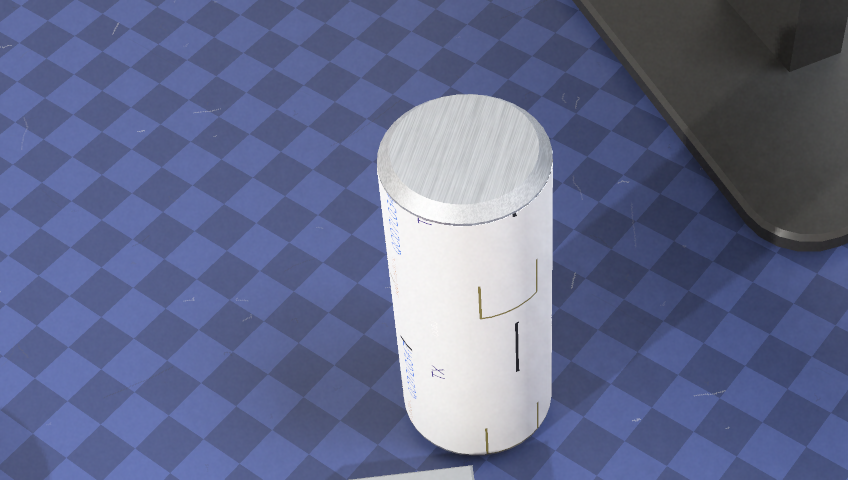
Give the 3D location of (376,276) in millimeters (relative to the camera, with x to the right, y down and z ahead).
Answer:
(-18, 14, 631)

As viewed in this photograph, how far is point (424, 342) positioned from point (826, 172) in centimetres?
20.1

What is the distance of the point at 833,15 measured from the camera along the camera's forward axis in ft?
2.17

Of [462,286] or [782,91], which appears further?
[782,91]

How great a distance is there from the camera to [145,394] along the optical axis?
0.60 metres

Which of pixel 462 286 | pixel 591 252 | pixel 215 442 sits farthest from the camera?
pixel 591 252

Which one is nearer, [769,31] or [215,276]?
[215,276]

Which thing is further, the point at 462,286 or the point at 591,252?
the point at 591,252

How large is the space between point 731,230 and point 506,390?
0.14 metres

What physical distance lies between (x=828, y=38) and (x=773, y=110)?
4.0 cm

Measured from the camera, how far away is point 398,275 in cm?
51.3

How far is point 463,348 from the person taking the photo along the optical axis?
52.3cm

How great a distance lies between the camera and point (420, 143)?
19.33 inches

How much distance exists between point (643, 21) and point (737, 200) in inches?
4.14

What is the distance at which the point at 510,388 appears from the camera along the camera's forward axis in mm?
544

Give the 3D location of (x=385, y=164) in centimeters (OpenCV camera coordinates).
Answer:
(-1.2, -2.3, 48.8)

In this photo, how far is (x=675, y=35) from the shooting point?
692mm

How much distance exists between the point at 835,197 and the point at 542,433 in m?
0.15

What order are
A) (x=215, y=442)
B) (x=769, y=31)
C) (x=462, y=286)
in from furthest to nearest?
(x=769, y=31) → (x=215, y=442) → (x=462, y=286)

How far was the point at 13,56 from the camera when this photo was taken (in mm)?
722

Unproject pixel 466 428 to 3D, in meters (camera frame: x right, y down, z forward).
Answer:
(0.015, 0.065, 0.559)

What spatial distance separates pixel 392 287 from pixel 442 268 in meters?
0.04

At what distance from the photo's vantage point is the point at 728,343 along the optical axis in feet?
1.97
